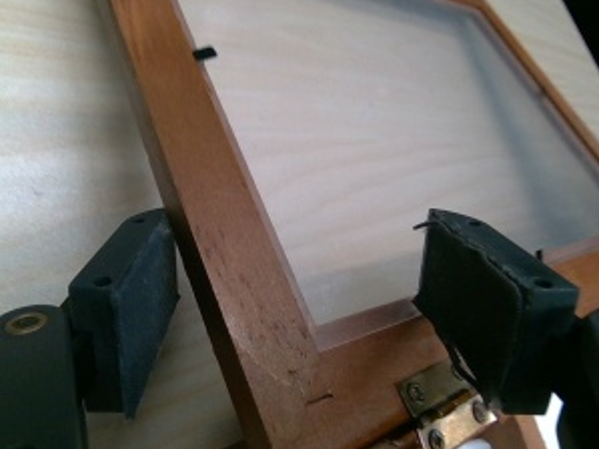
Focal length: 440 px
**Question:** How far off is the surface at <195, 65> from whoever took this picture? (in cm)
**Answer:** 9.4 centimeters.

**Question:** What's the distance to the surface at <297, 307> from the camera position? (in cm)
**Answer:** 7.5 centimeters.

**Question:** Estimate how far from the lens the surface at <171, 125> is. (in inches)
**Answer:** 3.2 inches.

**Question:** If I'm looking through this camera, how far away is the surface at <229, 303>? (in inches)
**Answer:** 2.7 inches.

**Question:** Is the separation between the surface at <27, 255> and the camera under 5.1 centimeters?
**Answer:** No.

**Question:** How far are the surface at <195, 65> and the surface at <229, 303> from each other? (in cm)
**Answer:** 5.5 centimeters.

